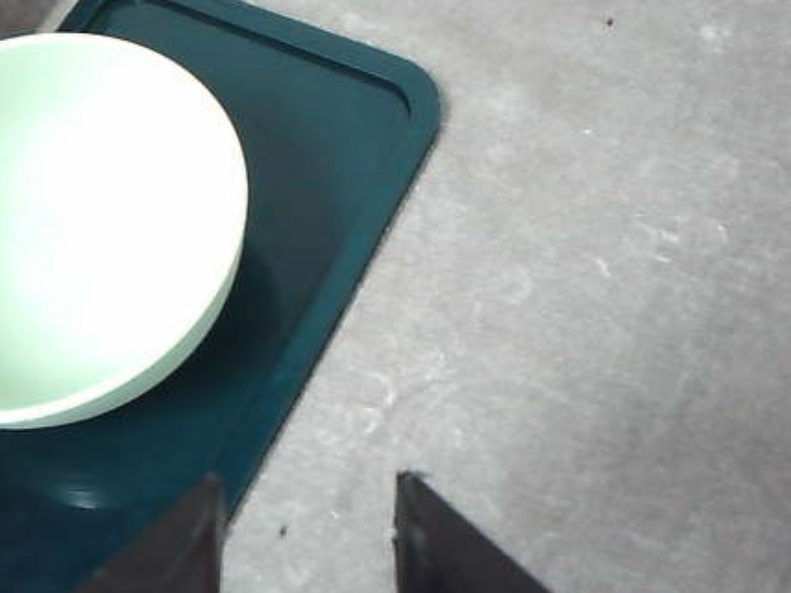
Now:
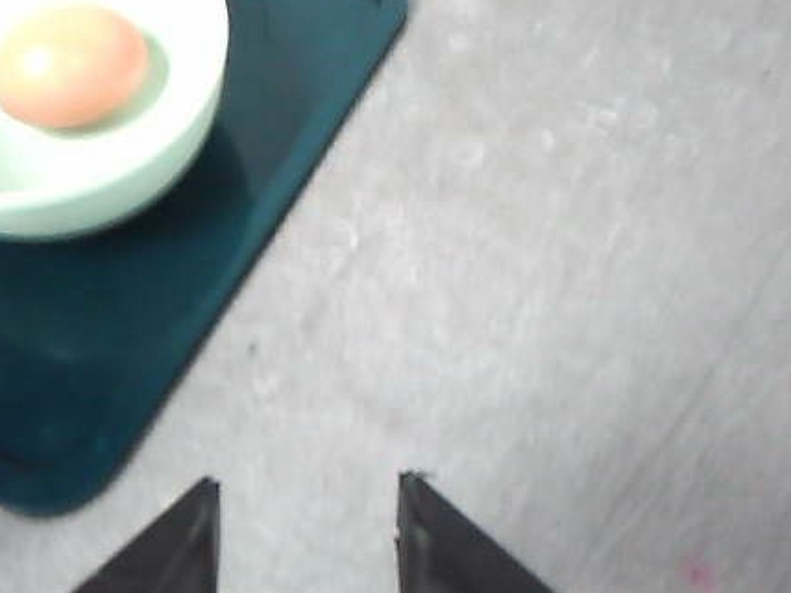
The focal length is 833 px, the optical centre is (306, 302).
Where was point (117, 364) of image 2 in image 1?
hidden
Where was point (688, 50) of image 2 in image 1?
[758, 154]
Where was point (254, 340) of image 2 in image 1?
[284, 522]
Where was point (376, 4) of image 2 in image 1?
[405, 113]
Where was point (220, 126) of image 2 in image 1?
[240, 265]
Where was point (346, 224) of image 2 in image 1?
[381, 377]
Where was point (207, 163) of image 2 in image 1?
[227, 310]
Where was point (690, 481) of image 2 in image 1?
out of view
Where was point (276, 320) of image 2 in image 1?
[308, 496]
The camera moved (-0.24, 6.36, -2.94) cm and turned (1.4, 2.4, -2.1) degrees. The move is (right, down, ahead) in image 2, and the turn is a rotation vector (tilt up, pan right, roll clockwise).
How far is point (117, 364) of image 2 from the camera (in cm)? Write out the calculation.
In image 1: hidden, so can't triangulate
Depth ≈ 29.0 cm
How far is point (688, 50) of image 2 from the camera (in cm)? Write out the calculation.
In image 1: (758, 154)
Lens distortion: small
With the camera's turn undone = (758, 154) rotated by (-1.4, -2.4, 2.1) degrees = (717, 193)
Parallax in y = 193 - 50 = 143 px
Pixels from centre = 193 - 302 = -109 px
Depth = (focal length · move down - pixels from centre · move ahead) / parallax = (833 · 6.36 - (-109) · (-2.94)) / 143 = (5297.88 - 320.46) / 143 = 4977.42 / 143 = 34.8 cm
